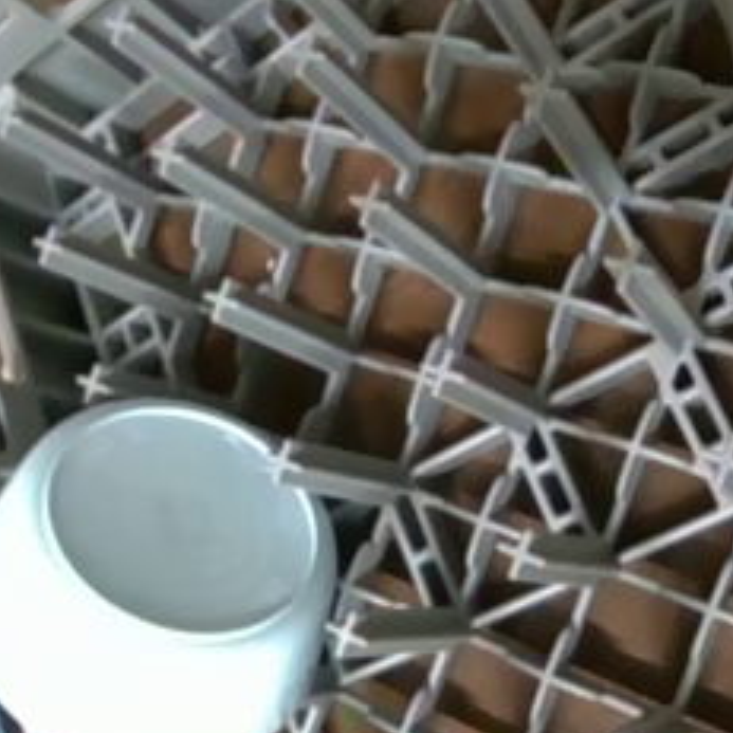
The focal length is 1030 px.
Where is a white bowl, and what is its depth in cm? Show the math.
Pixel: (147, 563)
Edge pixels: (6, 493), (302, 690)
Span in the image = √((302 - 6)² + (690 - 493)²) = 356 px
Actual span ≈ 10.3 cm
Distance = focal length × actual span / span in the image = 1030 × 10.3 / 356 = 29.8 cm
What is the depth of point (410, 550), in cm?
35.0
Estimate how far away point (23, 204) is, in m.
0.427
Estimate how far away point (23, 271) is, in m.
0.409
